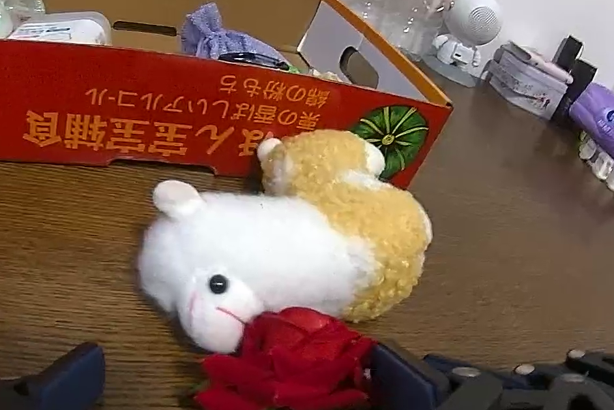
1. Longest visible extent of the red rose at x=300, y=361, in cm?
My estimate is 4.9cm.
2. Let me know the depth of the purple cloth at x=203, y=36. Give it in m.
0.321m or so.
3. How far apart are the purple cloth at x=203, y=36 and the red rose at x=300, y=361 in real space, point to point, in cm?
The distance is about 25.7cm.
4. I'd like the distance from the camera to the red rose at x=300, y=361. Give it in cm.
It's roughly 13.4cm from the lens.
